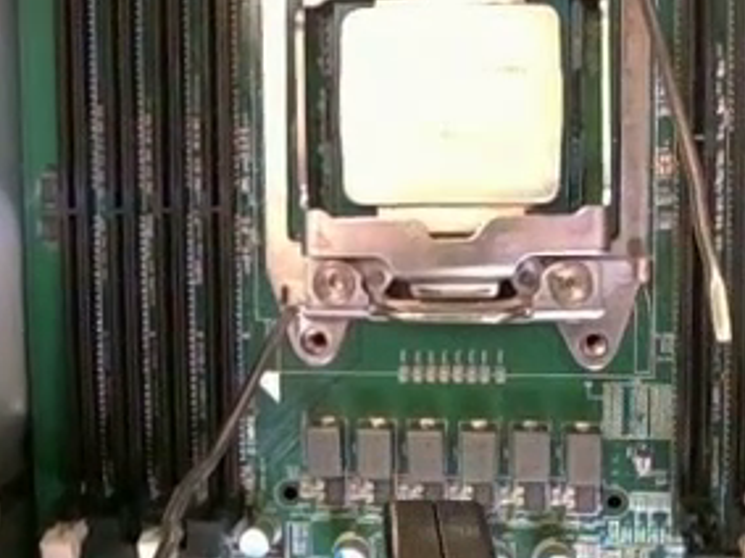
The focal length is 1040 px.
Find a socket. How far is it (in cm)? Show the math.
Position in the image: (304, 143)
Edges: (263, 107), (650, 103)
Apparent size = √((650 − 263)² + (107 − 103)²) = 387 px
Physical size ≈ 7.7 cm
Depth = focal length × physical size / apparent size = 1040 × 7.7 / 387 = 20.7 cm
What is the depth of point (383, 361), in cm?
21.5
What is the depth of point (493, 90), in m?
0.200
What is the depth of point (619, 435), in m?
0.209
